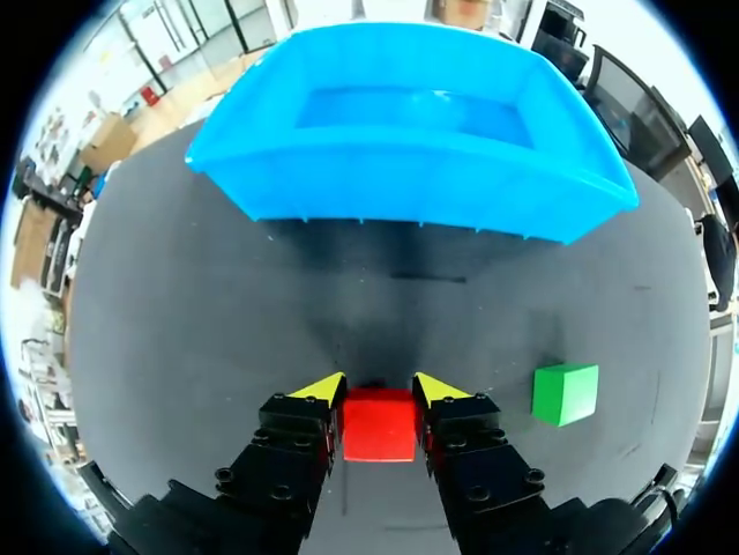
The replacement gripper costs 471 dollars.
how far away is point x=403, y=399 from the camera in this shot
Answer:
Maybe 91 mm.
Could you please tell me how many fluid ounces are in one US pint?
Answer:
16 US fluid ounces
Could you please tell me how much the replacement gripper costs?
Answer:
The replacement gripper costs 471 dollars.
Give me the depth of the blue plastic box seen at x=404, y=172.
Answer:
The depth is 94 mm.
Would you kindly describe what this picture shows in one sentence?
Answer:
A black gripper with yellow tips holds a red cube over a dark grey table, with a green cube to the right, a blue plastic bin ahead and a cluttered room in the background.
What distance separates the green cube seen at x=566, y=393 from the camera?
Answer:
About 87 mm from the camera.
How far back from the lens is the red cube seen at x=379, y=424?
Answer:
It's 86 mm away.
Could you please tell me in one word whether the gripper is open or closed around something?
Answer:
Closed
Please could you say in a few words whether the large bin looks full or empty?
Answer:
It looks empty.
